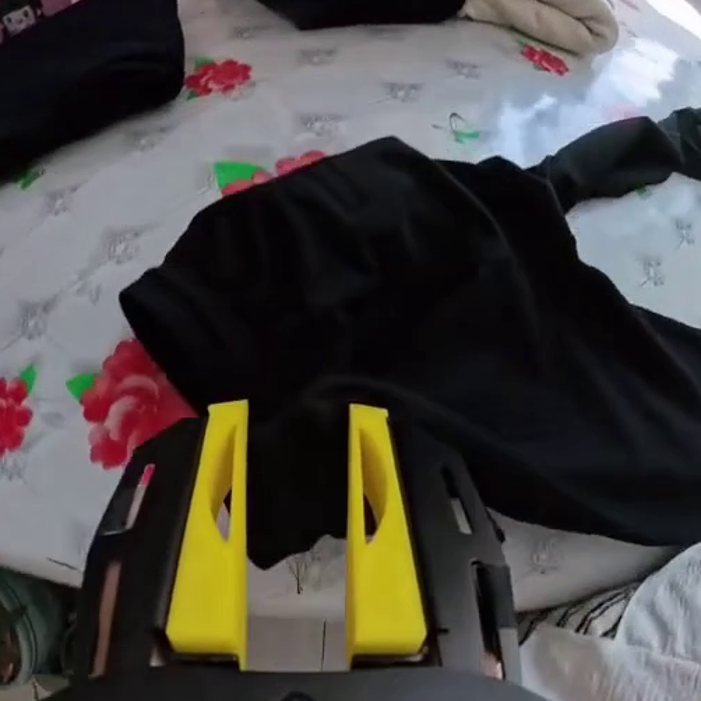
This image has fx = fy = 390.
> what's the real distance point [441, 147] to point [539, 145]
[inches]
4.6
> Which is nearer to us in this shot, point [34, 517] or point [539, 145]?
point [34, 517]
> depth from camera for point [109, 161]
[inches]
12.5
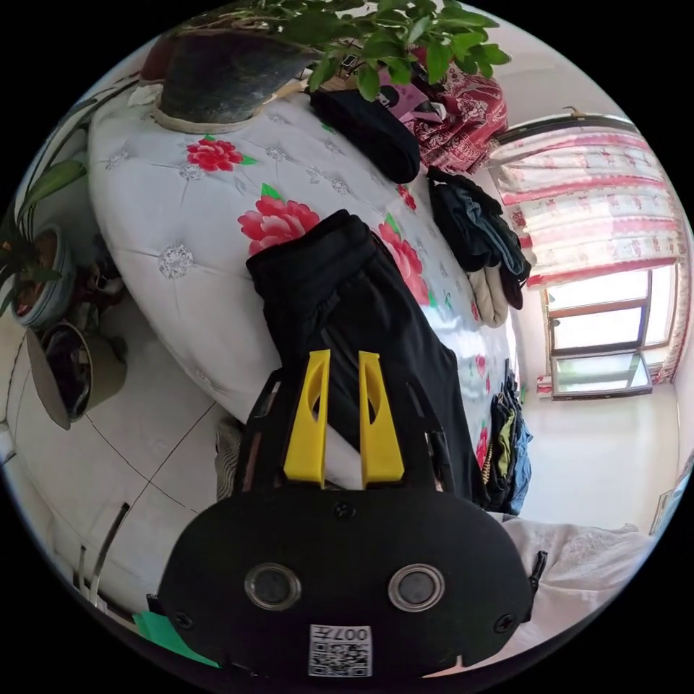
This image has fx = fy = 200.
> what's the real distance point [504, 422] to point [268, 264]
[inches]
38.6
> Which is nearer to us in this shot, point [403, 172] or point [293, 483]?
point [293, 483]
> depth from camera for point [258, 389]
[inches]
6.3
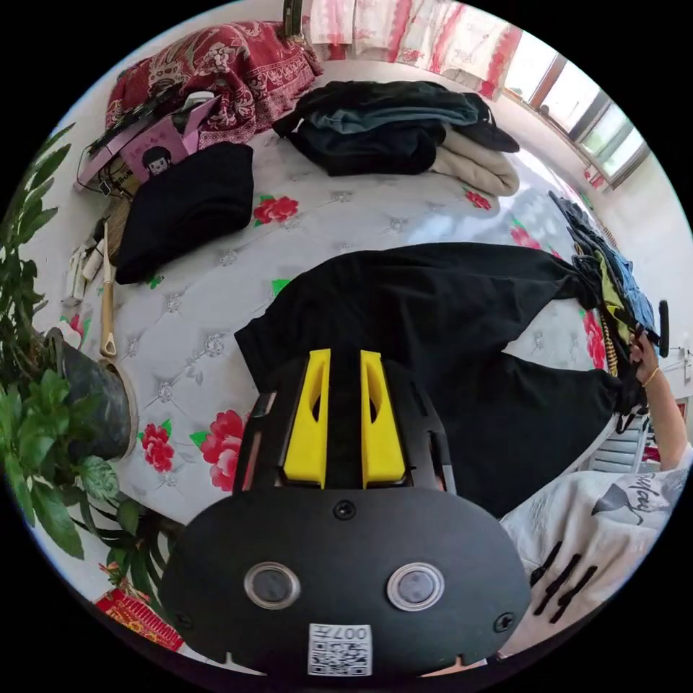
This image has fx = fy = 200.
> what's the real distance point [283, 180] to point [375, 241]
[inches]
8.5
> depth from camera for point [261, 229]
[inches]
9.9
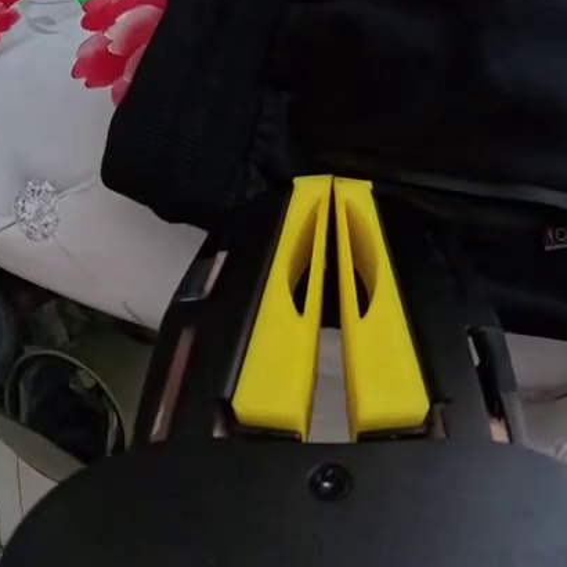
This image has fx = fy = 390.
> what's the real distance point [97, 80] to point [419, 343]
[inches]
7.3
> depth from camera for point [545, 221]
[inches]
5.2
